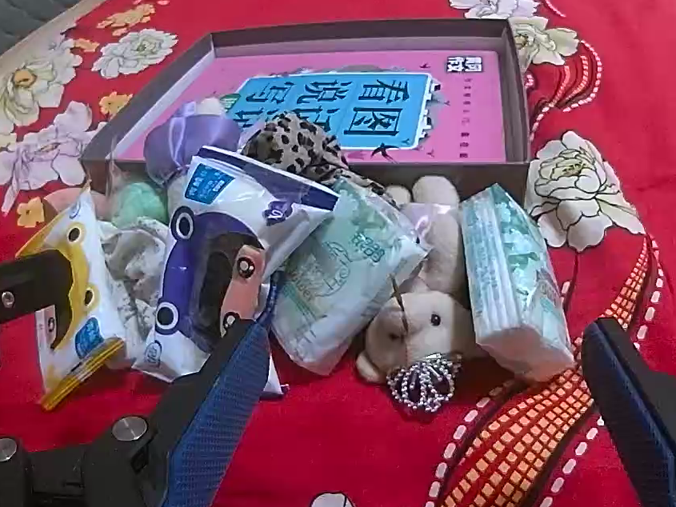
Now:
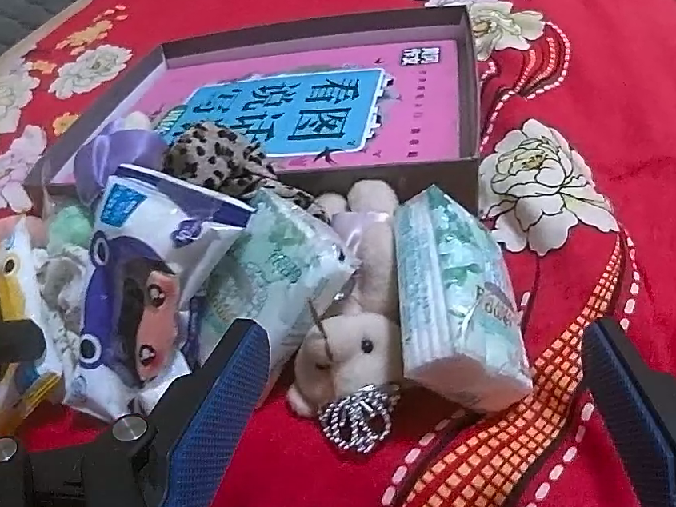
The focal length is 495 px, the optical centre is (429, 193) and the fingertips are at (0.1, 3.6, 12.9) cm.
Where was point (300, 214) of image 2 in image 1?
[379, 202]
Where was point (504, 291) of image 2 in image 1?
[552, 279]
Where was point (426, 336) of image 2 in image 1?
[495, 310]
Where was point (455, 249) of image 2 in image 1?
[517, 239]
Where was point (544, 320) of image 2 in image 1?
[582, 306]
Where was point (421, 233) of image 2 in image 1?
[487, 224]
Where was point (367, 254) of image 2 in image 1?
[436, 241]
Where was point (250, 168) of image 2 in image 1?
[328, 158]
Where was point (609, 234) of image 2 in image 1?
[638, 237]
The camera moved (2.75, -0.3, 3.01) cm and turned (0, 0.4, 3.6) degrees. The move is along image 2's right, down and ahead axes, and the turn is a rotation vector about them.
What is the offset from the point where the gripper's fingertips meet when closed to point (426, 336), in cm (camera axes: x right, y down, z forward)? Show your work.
In image 1: (495, 310)
Lens distortion: small
Without the rotation = (495, 310) rotated by (0, -0.4, -3.6) degrees = (499, 306)
Shift in x = 499 - 426 = 73 px
Pixels from centre = 499 - 429 = 70 px
Depth = (focal length * move right - pixels from centre * move ahead) / shift = (495 * 2.75 - 70 * 3.01) / 73 = (1361.25 - 210.7) / 73 = 1150.55 / 73 = 15.8 cm
Right of the camera = (x - centre x) * depth / focal length = (426 - 429) * 15.8 / 495 = -0.1 cm
Down from the camera = (y - centre y) * depth / focal length = (336 - 193) * 15.8 / 495 = 4.6 cm
From the fingertips = (right, down, depth) - fingertips = (-0.1, 4.6, 15.8) - (0.1, 3.6, 12.9) = (-0.2, 1.0, 2.9) cm
Between the fingers? no
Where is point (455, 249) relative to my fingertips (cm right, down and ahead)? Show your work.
In image 1: (517, 239)
Lens distortion: small
Without the rotation = (517, 239) rotated by (0, -0.4, -3.6) degrees = (516, 233)
Shift in x = 516 - 455 = 61 px
Pixels from centre = 516 - 429 = 87 px
Depth = (focal length * move right - pixels from centre * move ahead) / shift = (495 * 2.75 - 87 * 3.01) / 61 = (1361.25 - 261.87) / 61 = 1099.38 / 61 = 18.0 cm
Right of the camera = (x - centre x) * depth / focal length = (455 - 429) * 18.0 / 495 = 0.9 cm
Down from the camera = (y - centre y) * depth / focal length = (249 - 193) * 18.0 / 495 = 2.0 cm
From the fingertips = (right, down, depth) - fingertips = (0.9, 2.0, 18.0) - (0.1, 3.6, 12.9) = (0.8, -1.6, 5.1) cm
Between the fingers? no
